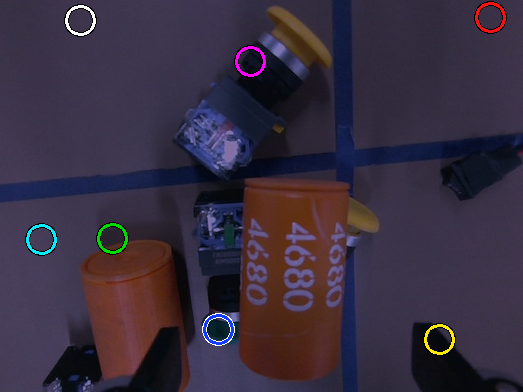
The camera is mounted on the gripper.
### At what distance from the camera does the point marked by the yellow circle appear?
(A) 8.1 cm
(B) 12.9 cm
B

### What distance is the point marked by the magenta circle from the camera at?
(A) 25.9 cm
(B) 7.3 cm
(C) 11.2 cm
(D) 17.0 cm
D

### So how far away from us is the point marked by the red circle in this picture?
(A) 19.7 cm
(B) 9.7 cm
A

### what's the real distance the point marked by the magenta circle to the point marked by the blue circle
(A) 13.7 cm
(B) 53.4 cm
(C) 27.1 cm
A

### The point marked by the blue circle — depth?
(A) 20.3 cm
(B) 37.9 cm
A

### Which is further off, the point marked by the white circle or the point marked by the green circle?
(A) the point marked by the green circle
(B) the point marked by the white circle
A

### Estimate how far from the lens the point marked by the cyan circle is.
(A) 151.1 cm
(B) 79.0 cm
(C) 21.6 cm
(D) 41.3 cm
C

